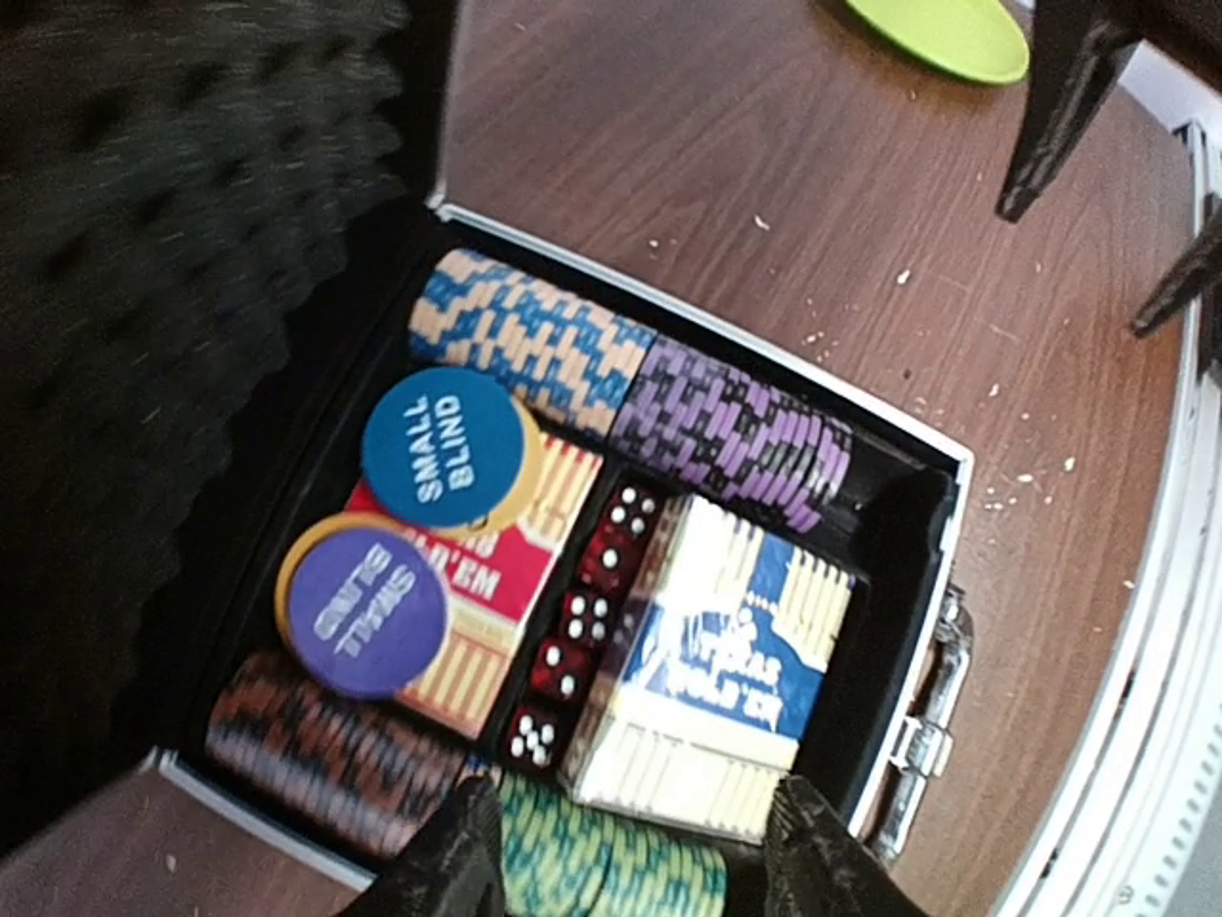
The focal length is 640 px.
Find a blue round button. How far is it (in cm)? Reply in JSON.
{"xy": [443, 447], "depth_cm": 18.0}
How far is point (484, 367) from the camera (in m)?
0.186
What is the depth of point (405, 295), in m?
0.185
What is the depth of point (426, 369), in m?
0.184
